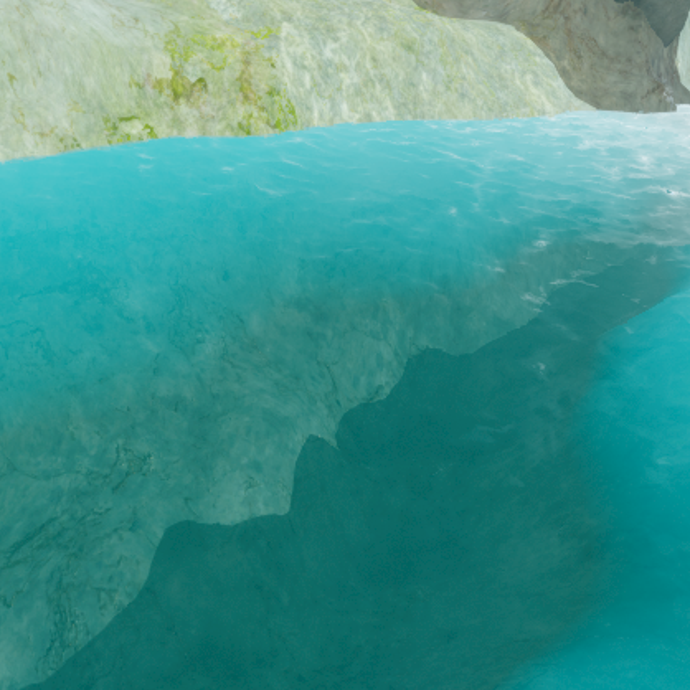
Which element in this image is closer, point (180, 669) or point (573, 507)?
point (180, 669)

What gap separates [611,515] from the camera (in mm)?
12544

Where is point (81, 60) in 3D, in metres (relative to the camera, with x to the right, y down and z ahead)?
(-8.43, -9.11, 15.72)

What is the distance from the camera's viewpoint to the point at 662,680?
819cm

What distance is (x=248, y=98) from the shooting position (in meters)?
18.6

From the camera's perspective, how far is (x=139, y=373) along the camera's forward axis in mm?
13969

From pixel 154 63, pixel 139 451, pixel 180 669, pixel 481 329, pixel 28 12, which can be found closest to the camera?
pixel 180 669

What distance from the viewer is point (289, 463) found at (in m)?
14.7

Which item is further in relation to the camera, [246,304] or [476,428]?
[476,428]

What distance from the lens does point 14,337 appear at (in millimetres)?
12440

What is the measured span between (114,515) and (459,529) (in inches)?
389

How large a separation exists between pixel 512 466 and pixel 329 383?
6070 mm

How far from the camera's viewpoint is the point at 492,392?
19.7m

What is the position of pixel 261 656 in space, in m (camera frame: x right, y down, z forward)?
(-1.94, 6.99, 12.45)

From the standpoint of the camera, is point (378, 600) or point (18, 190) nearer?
point (18, 190)

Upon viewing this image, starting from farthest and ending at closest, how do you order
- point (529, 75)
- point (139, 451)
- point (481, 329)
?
1. point (529, 75)
2. point (481, 329)
3. point (139, 451)

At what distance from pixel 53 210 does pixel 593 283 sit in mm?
22611

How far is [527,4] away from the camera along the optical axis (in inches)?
1216

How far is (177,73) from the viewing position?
1785cm

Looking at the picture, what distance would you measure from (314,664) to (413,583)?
13.6 ft

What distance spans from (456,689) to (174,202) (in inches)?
579

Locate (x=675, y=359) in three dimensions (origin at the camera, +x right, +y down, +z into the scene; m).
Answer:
(8.52, 0.29, 14.32)

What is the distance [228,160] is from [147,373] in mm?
8410
